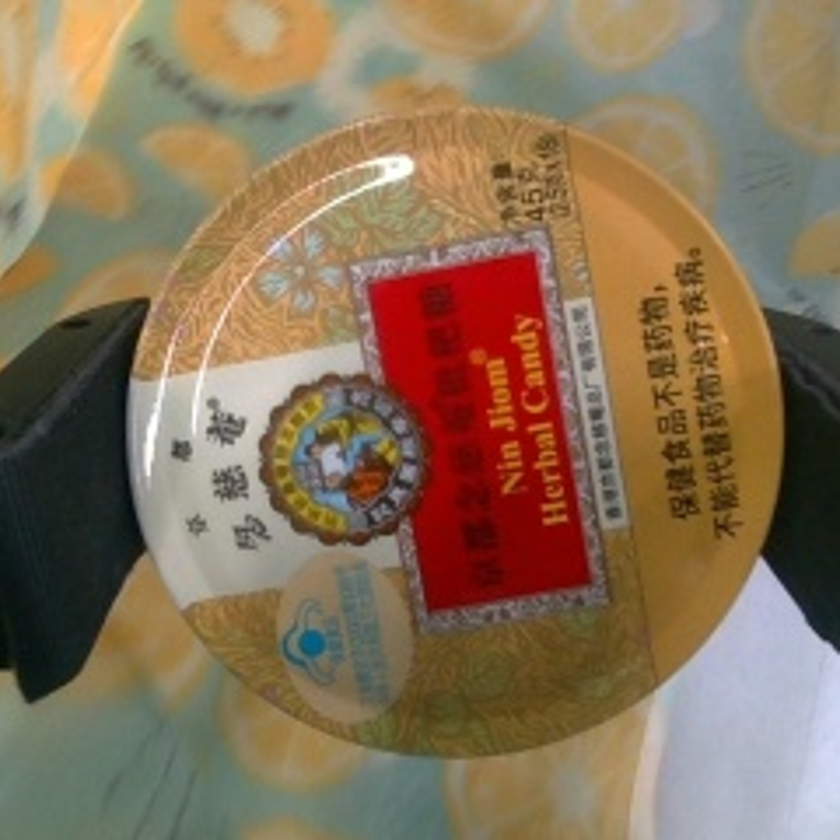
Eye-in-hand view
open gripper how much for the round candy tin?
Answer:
65 mm
